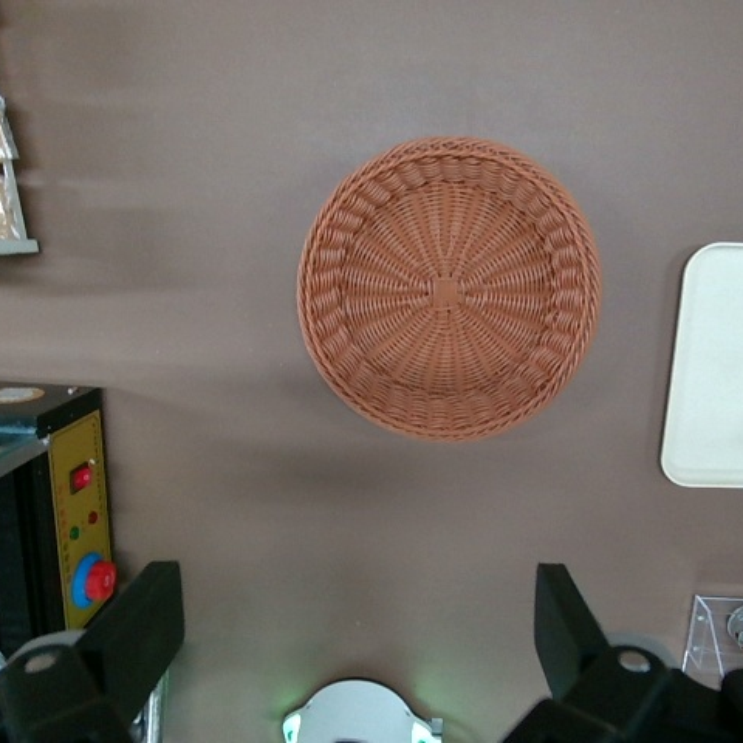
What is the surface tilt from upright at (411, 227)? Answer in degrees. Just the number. 89
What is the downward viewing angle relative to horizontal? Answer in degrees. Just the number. 76
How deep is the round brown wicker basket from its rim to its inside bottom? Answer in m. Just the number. 0.047
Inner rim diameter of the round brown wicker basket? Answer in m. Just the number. 0.275
